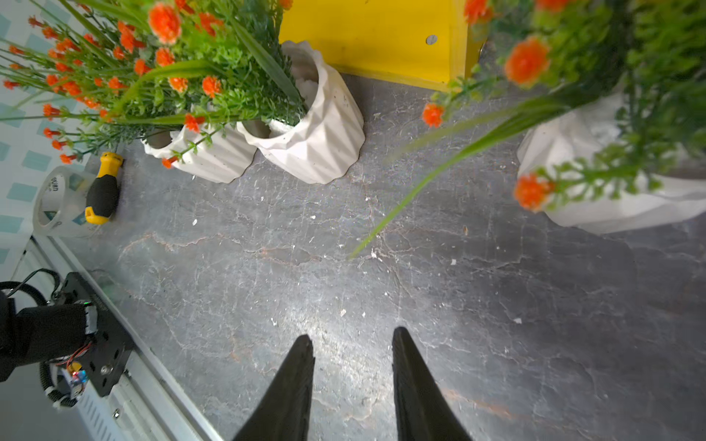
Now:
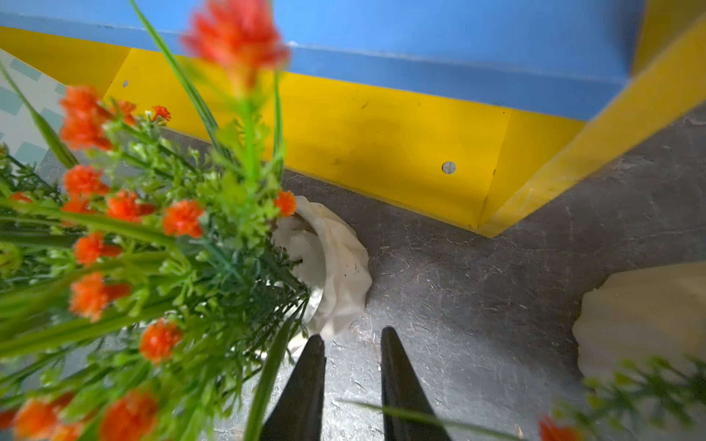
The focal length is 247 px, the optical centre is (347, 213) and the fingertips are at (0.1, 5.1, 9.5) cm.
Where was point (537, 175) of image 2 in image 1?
out of view
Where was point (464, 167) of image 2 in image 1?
[443, 38]
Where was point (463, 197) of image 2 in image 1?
[441, 59]
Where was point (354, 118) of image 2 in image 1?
[358, 11]
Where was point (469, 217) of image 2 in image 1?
[444, 75]
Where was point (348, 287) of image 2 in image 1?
[337, 107]
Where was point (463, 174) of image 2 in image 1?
[441, 42]
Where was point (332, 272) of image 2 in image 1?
[323, 86]
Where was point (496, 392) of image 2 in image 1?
[451, 205]
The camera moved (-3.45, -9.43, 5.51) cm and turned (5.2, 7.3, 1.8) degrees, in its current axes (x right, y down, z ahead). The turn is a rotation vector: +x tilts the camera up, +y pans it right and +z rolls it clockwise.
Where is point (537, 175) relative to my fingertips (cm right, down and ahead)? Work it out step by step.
Same point in image 1: out of view, so can't triangulate
Estimated depth ≈ 8.4 cm
Right of the camera = (x − centre x) × depth / focal length = (537 − 347) × 8.4 / 247 = 6.5 cm
Down from the camera = (y − centre y) × depth / focal length = (175 − 213) × 8.4 / 247 = -1.3 cm
From the fingertips = (right, down, depth) − fingertips = (6.5, -1.3, 8.4) − (0.1, 5.1, 9.5) = (6.4, -6.4, -1.1) cm
Between the fingers? no
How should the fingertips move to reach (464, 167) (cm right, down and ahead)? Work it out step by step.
Same point in image 1: (443, 38)
Lens distortion: small, but non-square pixels can throw off triangulation
Estimated depth ≈ 18.6 cm
Right of the camera ≈ 8.8 cm
Down from the camera ≈ -3.2 cm
From the fingertips = (right, down, depth) − fingertips = (8.8, -3.2, 18.6) − (0.1, 5.1, 9.5) = (8.7, -8.3, 9.1) cm
Between the fingers? no
